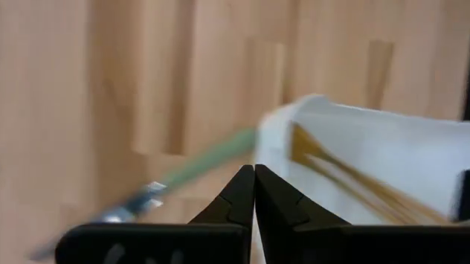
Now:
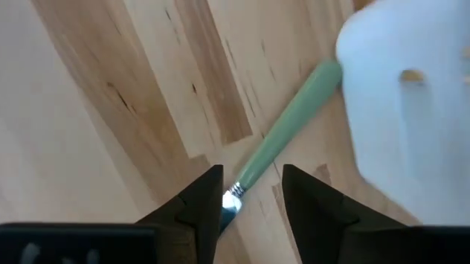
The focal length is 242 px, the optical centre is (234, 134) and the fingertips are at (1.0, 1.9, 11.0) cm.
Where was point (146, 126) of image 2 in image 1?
[118, 118]
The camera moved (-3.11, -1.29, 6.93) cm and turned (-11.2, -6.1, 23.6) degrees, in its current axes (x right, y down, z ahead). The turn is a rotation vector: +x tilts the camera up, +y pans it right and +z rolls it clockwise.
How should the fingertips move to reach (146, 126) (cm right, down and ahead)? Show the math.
Match in image 1: (118, 118)
Lens distortion: small
With the camera's turn undone = (118, 118) rotated by (11.2, 6.1, -23.6) degrees = (140, 114)
Disparity in y = 114 − 126 = -12 px
Pixels from centre = 114 − 134 = -20 px
Depth = (focal length × move down − pixels from centre × move ahead) ÷ disparity = (242 × (-1.29) − (-20) × 6.93) ÷ (-12) = (-312.18 − (-138.6)) ÷ (-12) = -173.58 ÷ (-12) = 14.5 cm
Right of the camera = (x − centre x) × depth ÷ focal length = (146 − 234) × 14.5 ÷ 242 = -5.3 cm
Down from the camera = (y − centre y) × depth ÷ focal length = (126 − 134) × 14.5 ÷ 242 = -0.5 cm
From the fingertips = (right, down, depth) − fingertips = (-5.3, -0.5, 14.5) − (1.0, 1.9, 11.0) = (-6.3, -2.4, 3.5) cm
Between the fingers? no
